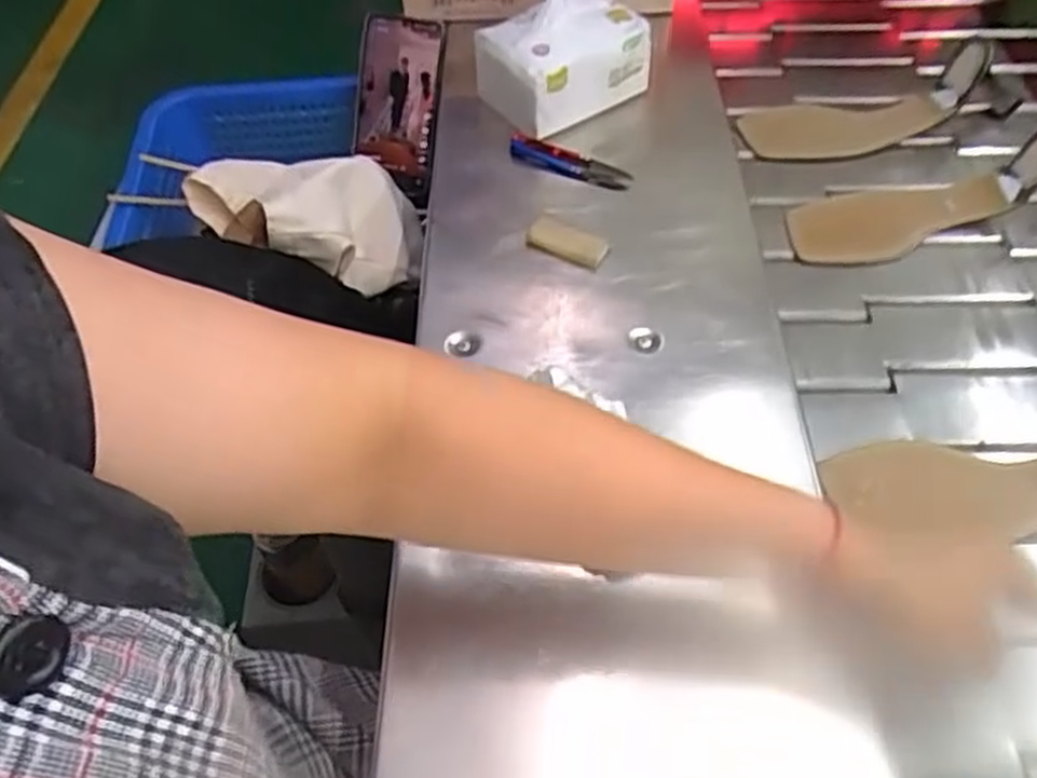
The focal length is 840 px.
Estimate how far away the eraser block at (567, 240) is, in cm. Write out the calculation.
Opposite edges: (529, 228), (605, 260)
Physical size: about 6.1 cm
Size in pixels = sqrt((605 - 529)^2 + (260 - 228)^2) = 82 px
Distance from the camera = focal length * physical size / size in pixels = 840 * 6.1 / 82 = 62.5 cm
